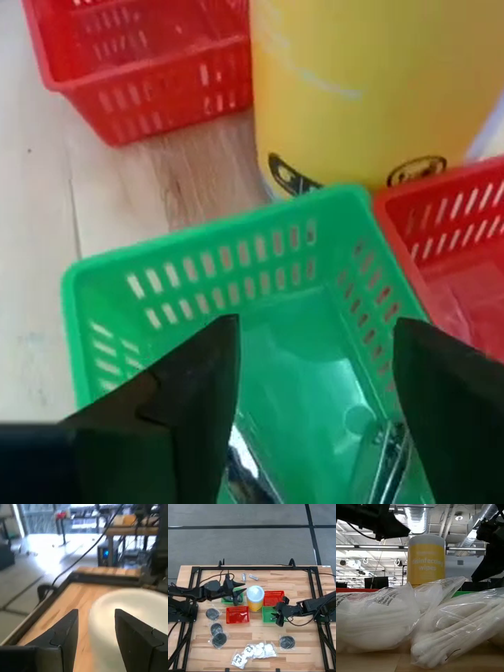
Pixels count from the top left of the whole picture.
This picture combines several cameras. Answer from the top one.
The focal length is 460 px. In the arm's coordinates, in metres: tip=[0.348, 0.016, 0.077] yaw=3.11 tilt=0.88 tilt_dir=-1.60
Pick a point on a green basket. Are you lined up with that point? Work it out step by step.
Green basket: at (231, 303)
Spot straight below the gripper: (301, 405)
Gap right in the image ≈ -0.029 m
Gap up in the image ≈ 0.043 m
Image right, in the arm's axes = (cos(yaw), sin(yaw)) = (cos(3.11), sin(3.11)) = (-1.000, 0.032)
Image up, in the arm's axes = (-sin(yaw), cos(yaw)) = (-0.032, -1.000)
Move = gap right × image right + gap up × image up = -0.029 × (-1.000, 0.032) + 0.043 × (-0.032, -1.000) = (0.028, -0.044) m
Target = tip + move = (0.348, 0.016) + (0.028, -0.044) = (0.376, -0.028) m
Length of the move = √(0.028² + (-0.044)²) = 0.052 m
Lined up (within 0.02 m)? 0.052 ≥ 0.02, so no
